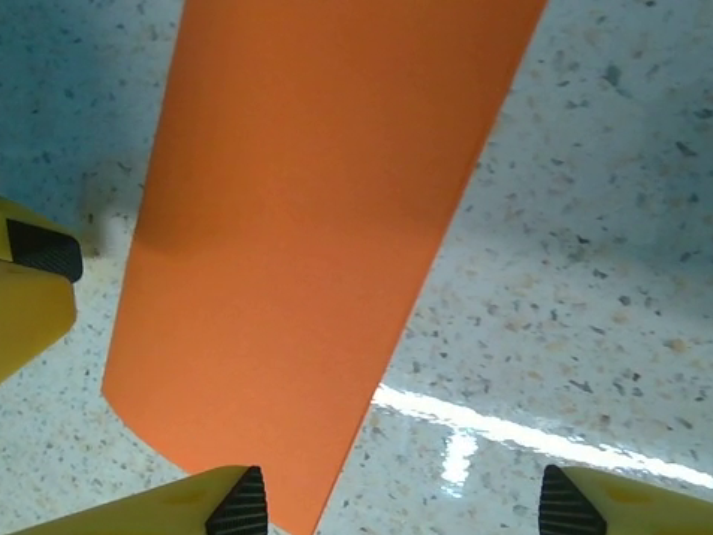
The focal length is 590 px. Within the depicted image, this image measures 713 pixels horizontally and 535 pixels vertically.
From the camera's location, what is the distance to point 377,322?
0.157 metres

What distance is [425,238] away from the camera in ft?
0.476

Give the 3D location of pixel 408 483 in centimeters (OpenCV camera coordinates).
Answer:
(1.5, 6.0, 16.1)

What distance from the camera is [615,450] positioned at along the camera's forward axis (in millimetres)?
130

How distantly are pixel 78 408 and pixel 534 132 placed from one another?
201mm

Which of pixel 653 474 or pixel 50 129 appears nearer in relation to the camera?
pixel 653 474

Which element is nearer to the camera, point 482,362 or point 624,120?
point 624,120

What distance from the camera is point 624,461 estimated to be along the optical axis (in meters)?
0.130

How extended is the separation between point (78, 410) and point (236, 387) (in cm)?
8.6

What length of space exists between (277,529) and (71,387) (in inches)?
4.06

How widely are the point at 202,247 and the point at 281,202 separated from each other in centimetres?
3.5

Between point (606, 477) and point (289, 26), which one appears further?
point (289, 26)

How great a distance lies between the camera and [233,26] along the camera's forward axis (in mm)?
163

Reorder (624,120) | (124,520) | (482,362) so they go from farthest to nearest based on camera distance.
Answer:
(482,362), (624,120), (124,520)

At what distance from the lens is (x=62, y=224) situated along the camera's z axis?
0.714 ft

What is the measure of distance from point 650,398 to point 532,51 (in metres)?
0.080

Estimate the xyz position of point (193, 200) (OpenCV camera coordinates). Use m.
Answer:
(-0.049, -0.020, 0.183)

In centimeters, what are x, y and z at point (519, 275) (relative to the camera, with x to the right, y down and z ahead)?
(3.8, 0.2, 13.5)

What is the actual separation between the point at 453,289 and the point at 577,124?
4.8 cm

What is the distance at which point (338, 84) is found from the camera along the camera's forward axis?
15.0cm

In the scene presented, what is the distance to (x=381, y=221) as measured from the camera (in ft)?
0.494

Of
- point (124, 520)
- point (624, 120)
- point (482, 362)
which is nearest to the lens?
point (124, 520)

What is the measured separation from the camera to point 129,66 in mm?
186
